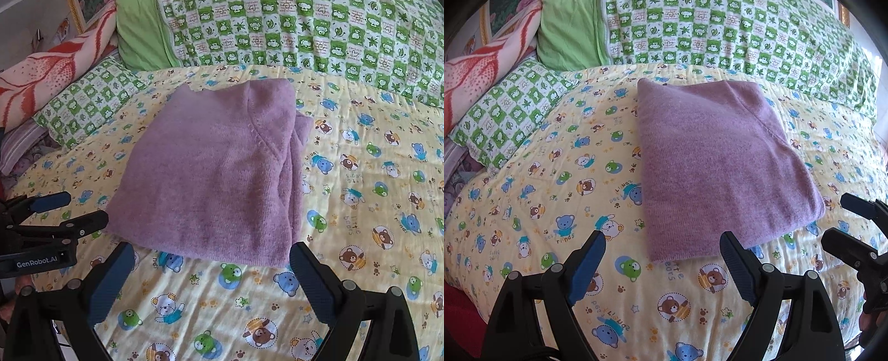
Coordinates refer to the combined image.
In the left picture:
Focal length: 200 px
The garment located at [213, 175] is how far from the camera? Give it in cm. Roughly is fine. 20 centimeters
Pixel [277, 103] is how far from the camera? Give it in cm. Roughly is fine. 24 centimeters
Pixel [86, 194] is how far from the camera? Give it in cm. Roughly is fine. 30 centimeters
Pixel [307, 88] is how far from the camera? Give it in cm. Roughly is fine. 34 centimeters
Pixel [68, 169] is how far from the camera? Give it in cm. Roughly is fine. 39 centimeters
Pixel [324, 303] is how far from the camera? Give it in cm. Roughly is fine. 6 centimeters
